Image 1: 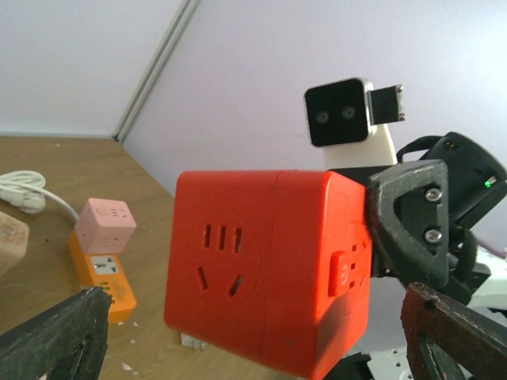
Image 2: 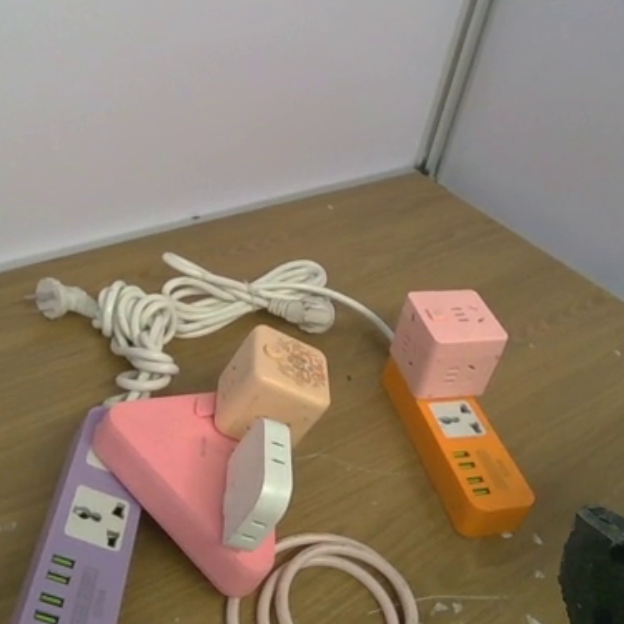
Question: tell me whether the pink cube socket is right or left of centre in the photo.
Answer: right

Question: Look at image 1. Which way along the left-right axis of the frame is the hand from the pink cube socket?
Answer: right

